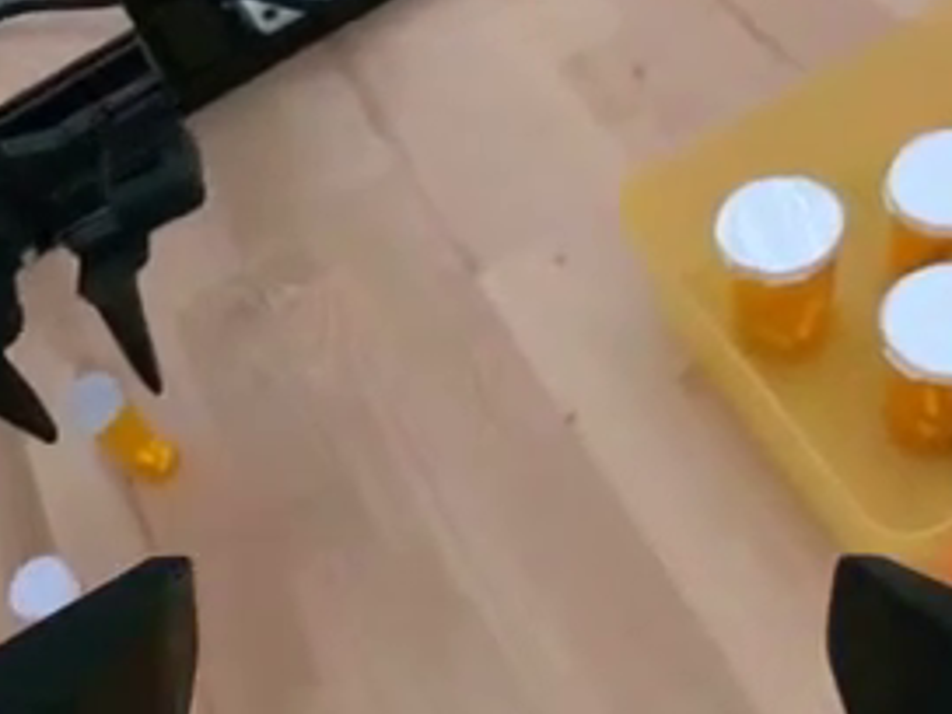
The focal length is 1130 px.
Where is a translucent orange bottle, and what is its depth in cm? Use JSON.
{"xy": [782, 225], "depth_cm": 41.6}
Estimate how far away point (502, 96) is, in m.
0.59
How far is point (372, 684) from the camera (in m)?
0.45
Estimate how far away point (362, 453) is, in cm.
50.5
